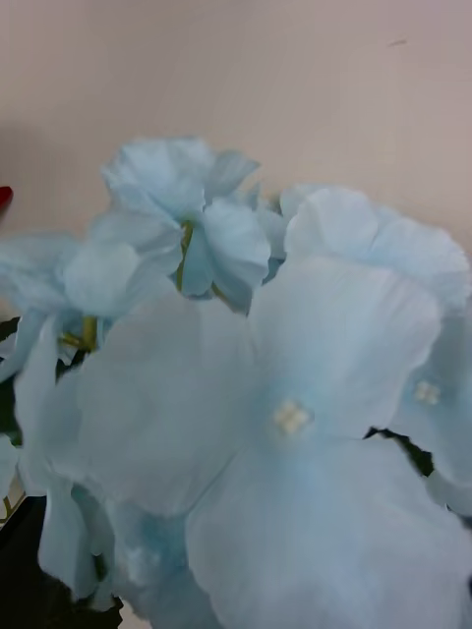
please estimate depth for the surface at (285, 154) 15.9 cm.
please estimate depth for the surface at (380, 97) 15.0 cm.
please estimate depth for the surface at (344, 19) 14.9 cm.
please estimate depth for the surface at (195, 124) 16.4 cm.
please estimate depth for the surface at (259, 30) 15.5 cm.
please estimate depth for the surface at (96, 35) 16.8 cm.
